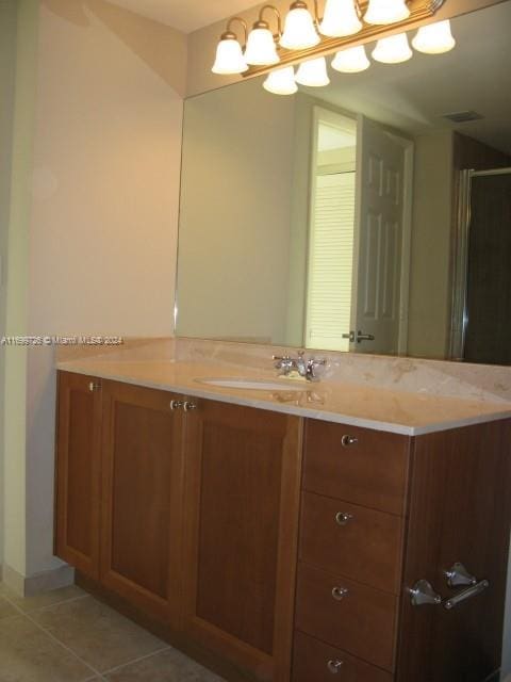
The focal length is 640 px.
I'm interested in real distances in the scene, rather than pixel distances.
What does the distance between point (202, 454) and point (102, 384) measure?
0.53 m

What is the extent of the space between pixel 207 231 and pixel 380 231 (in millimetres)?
862

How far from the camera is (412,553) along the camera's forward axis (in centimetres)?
132

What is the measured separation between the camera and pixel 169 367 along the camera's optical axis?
2406mm

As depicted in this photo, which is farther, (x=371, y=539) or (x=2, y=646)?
(x=2, y=646)

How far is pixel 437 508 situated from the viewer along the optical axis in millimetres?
1383

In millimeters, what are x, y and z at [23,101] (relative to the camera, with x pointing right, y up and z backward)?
(-810, 836, -2238)

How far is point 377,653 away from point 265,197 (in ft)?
5.48

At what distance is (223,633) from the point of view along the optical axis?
170 centimetres

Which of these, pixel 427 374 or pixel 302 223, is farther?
pixel 302 223

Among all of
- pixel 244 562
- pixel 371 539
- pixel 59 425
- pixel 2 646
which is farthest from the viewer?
pixel 59 425

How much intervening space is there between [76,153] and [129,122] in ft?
0.90

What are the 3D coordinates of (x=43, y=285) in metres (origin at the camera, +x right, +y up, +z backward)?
(-0.74, 0.20, -2.24)

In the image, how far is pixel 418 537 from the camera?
1.34 m

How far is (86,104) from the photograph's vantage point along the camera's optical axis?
232 cm

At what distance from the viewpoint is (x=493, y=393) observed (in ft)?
5.59

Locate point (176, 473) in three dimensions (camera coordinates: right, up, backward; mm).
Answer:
(-228, -382, -1843)

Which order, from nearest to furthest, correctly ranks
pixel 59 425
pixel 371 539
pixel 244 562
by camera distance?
pixel 371 539, pixel 244 562, pixel 59 425

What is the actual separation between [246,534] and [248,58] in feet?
5.16

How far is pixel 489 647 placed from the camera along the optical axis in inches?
64.4

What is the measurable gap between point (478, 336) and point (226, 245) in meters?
1.17

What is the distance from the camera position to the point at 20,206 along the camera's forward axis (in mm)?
2234
